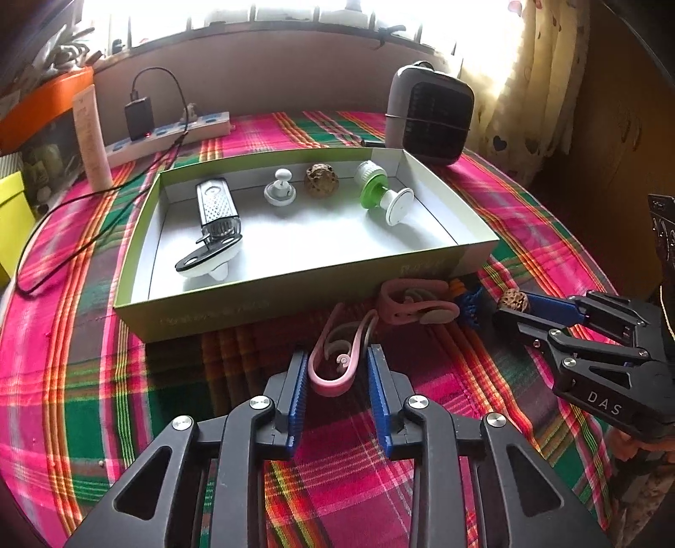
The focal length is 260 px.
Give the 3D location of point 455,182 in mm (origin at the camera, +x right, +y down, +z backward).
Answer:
(151, -132, -289)

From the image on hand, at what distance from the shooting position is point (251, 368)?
0.121m

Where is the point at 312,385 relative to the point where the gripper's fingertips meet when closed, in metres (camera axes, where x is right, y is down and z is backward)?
(-0.010, 0.008, 0.023)

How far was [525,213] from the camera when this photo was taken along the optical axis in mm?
280

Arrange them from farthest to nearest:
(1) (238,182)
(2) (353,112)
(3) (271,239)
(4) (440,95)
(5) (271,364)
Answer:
(2) (353,112) > (4) (440,95) > (1) (238,182) > (3) (271,239) > (5) (271,364)

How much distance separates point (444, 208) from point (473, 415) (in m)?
0.169

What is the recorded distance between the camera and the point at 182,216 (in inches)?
7.28

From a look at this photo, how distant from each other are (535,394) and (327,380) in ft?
0.452

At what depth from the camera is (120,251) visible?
0.158 m

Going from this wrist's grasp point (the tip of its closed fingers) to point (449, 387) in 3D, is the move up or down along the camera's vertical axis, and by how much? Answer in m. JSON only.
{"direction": "down", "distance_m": 0.020}

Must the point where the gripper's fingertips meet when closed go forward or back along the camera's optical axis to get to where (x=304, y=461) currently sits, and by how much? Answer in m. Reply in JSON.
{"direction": "back", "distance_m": 0.035}

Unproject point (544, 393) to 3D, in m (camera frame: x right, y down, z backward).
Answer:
(0.141, 0.072, -0.123)

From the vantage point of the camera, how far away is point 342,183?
237 millimetres

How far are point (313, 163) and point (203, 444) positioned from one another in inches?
8.99

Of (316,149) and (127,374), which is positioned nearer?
(127,374)

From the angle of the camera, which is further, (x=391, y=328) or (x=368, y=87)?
(x=368, y=87)

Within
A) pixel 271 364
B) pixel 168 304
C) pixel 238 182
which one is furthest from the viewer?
pixel 238 182

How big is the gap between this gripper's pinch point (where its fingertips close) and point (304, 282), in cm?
4.1

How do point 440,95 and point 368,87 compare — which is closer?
point 440,95

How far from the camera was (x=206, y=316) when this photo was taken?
0.116 meters

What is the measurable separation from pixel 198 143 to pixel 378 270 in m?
0.345

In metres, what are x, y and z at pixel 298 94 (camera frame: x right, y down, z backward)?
(-0.087, -0.429, -0.462)

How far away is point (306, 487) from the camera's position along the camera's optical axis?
0.088 meters

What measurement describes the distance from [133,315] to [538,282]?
30.2 cm

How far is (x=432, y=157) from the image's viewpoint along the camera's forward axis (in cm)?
29.5

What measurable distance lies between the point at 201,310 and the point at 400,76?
0.311m

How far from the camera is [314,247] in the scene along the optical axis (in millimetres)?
178
